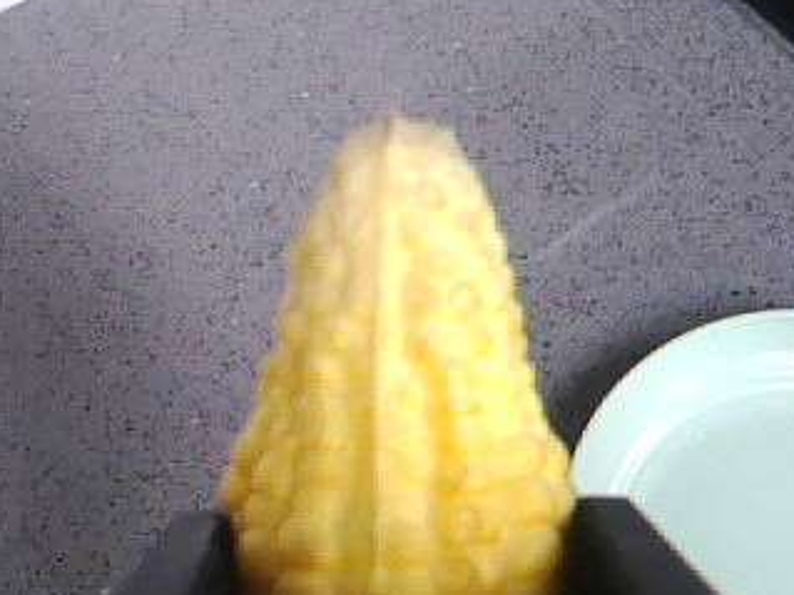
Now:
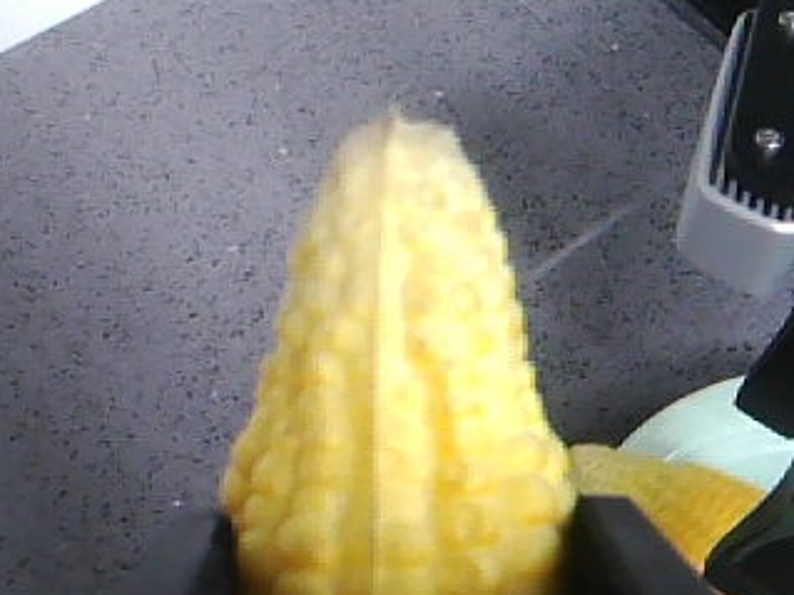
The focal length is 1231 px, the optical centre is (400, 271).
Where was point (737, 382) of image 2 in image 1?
[739, 321]
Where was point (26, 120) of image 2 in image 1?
[57, 59]
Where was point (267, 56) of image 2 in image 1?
[292, 4]
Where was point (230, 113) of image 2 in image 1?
[254, 57]
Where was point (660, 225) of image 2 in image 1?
[670, 174]
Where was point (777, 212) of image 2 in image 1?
moved
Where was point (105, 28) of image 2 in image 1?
out of view
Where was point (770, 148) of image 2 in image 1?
moved
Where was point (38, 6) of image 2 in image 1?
out of view
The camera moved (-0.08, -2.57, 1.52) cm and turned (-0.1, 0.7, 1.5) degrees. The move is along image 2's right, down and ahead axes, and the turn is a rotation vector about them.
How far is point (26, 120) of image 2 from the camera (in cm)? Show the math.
Match in image 1: (57, 59)
Lens distortion: small
With the camera's turn undone = (57, 59) rotated by (0.1, -0.7, -1.5) degrees = (35, 65)
Shift in y = 65 − 120 = -55 px
Pixels from centre = 65 − 271 = -206 px
Depth = (focal length × move down − pixels from centre × move ahead) ÷ shift = (1231 × (-2.57) − (-206) × 1.52) ÷ (-55) = (-3163.67 − (-313.12)) ÷ (-55) = -2850.55 ÷ (-55) = 51.8 cm
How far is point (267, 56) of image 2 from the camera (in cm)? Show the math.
Match in image 1: (292, 4)
Lens distortion: small
With the camera's turn undone = (292, 4) rotated by (0.1, -0.7, -1.5) degrees = (270, 5)
Shift in y = 5 − 56 = -51 px
Pixels from centre = 5 − 271 = -266 px
Depth = (focal length × move down − pixels from centre × move ahead) ÷ shift = (1231 × (-2.57) − (-266) × 1.52) ÷ (-51) = (-3163.67 − (-404.32)) ÷ (-51) = -2759.35 ÷ (-51) = 54.1 cm
